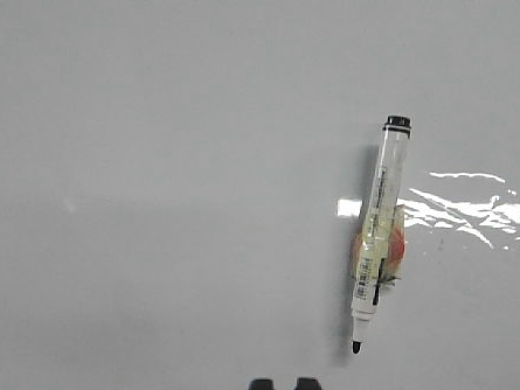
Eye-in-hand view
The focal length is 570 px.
<question>Edge to edge, how wide is the marker at (396, 129)? Measure in centimeters. Use a full sentence.</question>
<answer>Side to side, the width of the marker at (396, 129) is about 1.6 centimetres.</answer>
<question>Looking at this picture, how long is the marker at (396, 129)? Measure in centimeters. Use a full sentence.</question>
<answer>The maximum extent of the marker at (396, 129) is roughly 13.7 centimetres.</answer>
<question>Tell me how far into the scene the marker at (396, 129) sits, measured from the camera. Measure in centimeters. Use a full sentence.</question>
<answer>Measured from the camera, the marker at (396, 129) is 32.2 centimetres away.</answer>
